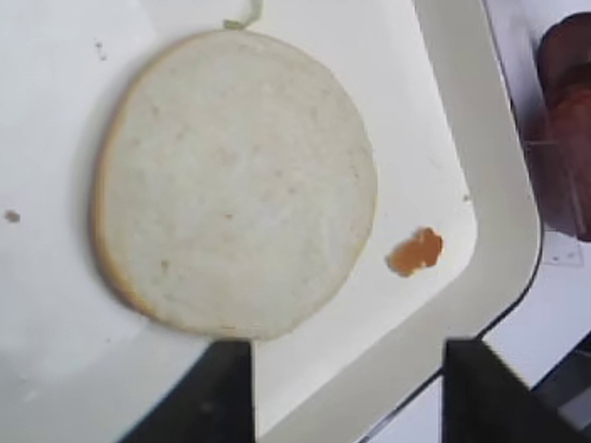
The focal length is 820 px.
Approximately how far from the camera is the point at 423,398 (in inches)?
12.41

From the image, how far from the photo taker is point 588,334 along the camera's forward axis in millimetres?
382

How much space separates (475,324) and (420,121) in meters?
0.077

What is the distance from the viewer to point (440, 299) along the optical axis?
310 millimetres

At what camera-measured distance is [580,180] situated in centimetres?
30.3

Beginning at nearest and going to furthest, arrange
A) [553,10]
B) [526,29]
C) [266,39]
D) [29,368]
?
[29,368] → [266,39] → [526,29] → [553,10]

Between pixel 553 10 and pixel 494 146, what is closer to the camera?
pixel 494 146

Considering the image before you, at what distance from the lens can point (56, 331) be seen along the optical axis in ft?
0.735

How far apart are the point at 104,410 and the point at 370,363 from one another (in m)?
0.096

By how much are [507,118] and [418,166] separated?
1.43 inches

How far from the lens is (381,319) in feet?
0.971

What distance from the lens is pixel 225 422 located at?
0.315 feet

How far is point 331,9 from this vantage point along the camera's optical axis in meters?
0.268

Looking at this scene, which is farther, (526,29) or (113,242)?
(526,29)

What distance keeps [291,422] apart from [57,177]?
4.42 inches

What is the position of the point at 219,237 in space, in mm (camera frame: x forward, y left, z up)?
(236, 22, -5)

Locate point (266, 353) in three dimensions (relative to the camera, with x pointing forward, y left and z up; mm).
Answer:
(267, 9, -42)

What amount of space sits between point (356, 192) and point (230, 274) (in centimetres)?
5.1

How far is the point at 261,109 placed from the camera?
24.0 centimetres

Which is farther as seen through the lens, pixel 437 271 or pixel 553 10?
pixel 553 10

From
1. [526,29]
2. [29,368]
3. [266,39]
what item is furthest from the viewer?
[526,29]

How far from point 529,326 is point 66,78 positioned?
0.225 m

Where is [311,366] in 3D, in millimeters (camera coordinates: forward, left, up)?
(279, -5, -49)
